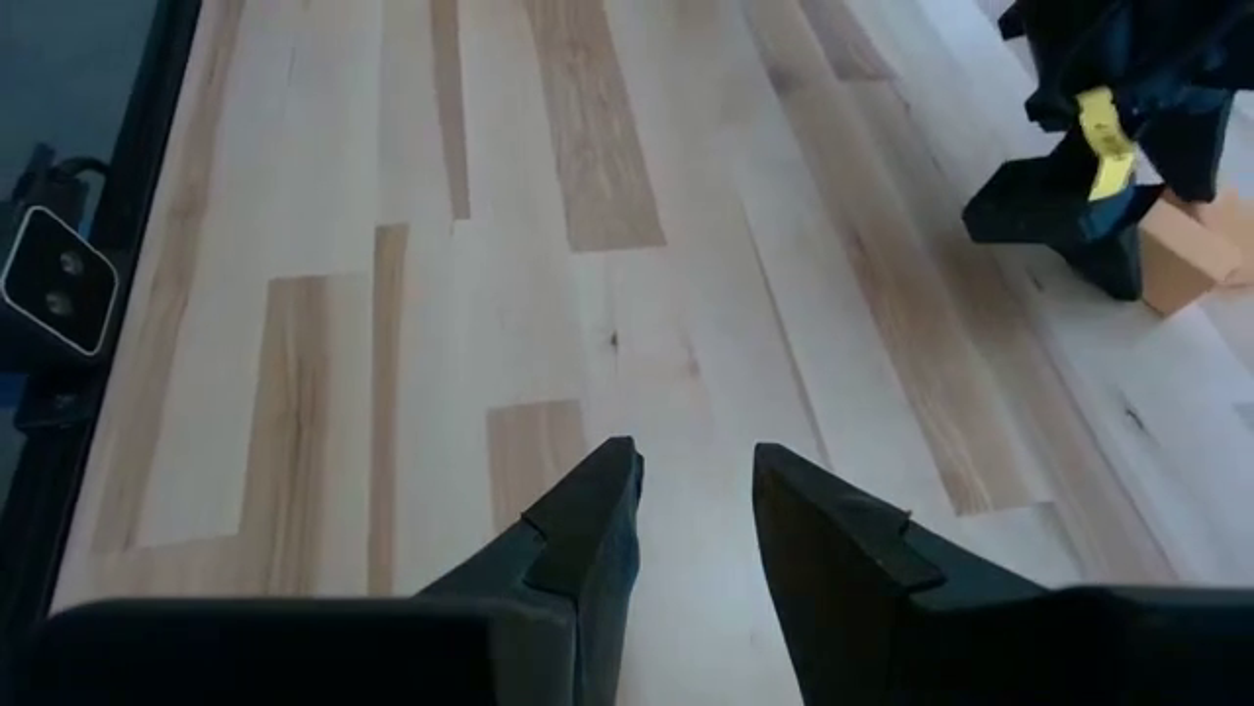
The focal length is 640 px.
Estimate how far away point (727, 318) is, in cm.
28.7
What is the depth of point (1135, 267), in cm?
30.1
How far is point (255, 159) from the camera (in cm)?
31.0
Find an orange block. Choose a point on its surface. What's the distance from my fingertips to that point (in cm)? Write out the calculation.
Where the fingertips would meet: pixel (697, 467), depth ≈ 10.9 cm
Orange block: pixel (1190, 257), depth ≈ 29.2 cm
Ahead = object depth - fingertip depth = 29.2 - 10.9 = 18.3 cm
Right of the fingertips ≈ 24.6 cm
Down from the fingertips ≈ -6.5 cm
Distance = √(ahead² + right² + down²) = √(18.3² + 24.6² + (-6.5)²) = 31.3 cm
